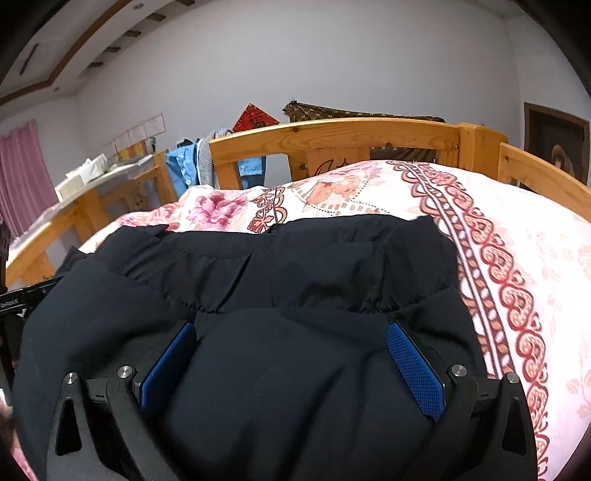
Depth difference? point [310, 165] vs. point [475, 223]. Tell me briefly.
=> Around 23.9 centimeters deeper.
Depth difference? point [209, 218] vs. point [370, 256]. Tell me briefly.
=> Around 17.4 centimeters deeper.
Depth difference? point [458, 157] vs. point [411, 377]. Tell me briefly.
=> Around 24.6 centimeters deeper.
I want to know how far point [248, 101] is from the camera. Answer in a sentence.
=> Point [248, 101] sits about 153.1 centimeters away.
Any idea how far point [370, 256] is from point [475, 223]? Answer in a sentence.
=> That's roughly 10.2 centimeters.
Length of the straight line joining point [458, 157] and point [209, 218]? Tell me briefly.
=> About 45.4 centimeters, straight-line.
